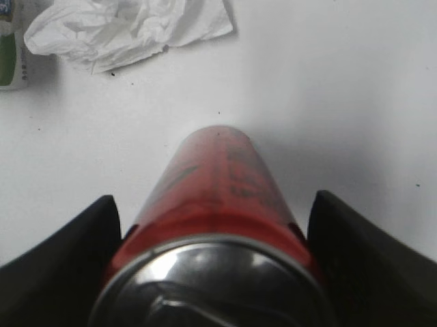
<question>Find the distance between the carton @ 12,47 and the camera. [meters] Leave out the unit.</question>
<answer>0.185</answer>
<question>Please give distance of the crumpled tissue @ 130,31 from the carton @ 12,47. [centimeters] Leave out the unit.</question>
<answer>6.8</answer>
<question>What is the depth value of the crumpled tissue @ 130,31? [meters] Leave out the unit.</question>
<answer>0.176</answer>
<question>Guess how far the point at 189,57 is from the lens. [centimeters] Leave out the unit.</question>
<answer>20.0</answer>
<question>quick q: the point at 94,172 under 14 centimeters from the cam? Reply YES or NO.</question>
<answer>NO</answer>
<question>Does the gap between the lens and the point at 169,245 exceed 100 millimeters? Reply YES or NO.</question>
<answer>NO</answer>
